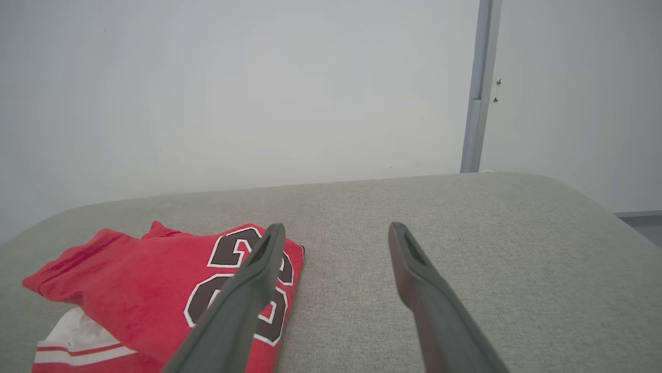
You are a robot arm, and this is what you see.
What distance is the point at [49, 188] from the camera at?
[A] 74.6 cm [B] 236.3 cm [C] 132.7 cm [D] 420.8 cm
A
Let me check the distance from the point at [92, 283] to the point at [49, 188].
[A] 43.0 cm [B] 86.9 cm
B
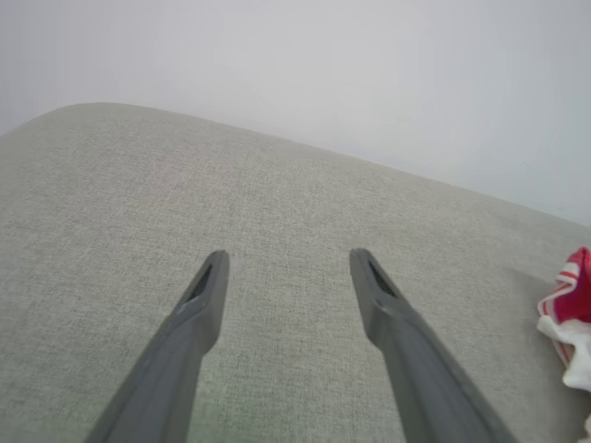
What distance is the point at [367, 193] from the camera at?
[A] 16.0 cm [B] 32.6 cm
B
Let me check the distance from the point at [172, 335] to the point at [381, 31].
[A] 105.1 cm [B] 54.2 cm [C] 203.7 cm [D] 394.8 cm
B
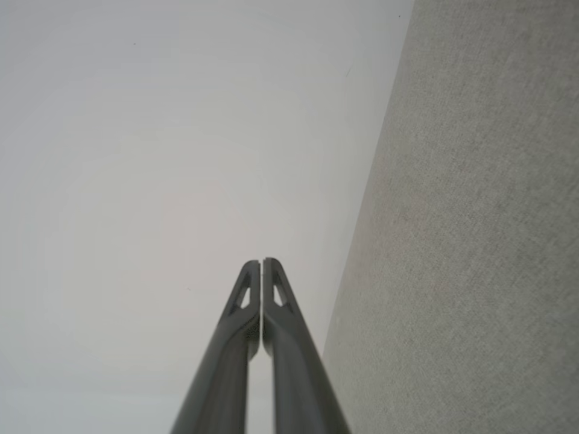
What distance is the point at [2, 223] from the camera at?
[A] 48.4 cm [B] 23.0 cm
A
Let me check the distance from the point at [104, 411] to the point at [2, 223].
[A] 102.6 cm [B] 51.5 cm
B
